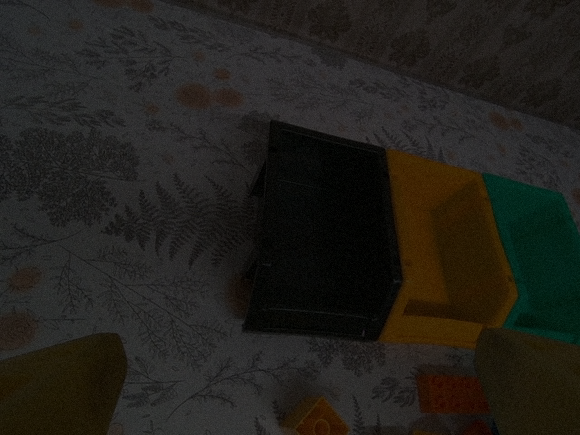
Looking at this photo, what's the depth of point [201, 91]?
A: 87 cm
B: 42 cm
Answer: B: 42 cm
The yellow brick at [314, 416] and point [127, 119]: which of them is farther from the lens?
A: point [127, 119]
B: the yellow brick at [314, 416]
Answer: A: point [127, 119]
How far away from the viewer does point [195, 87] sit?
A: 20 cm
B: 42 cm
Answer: B: 42 cm
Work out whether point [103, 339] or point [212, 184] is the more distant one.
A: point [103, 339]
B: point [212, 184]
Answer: B: point [212, 184]
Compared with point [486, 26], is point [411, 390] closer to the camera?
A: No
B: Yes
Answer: B: Yes
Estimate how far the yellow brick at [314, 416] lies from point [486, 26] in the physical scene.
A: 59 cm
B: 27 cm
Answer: A: 59 cm
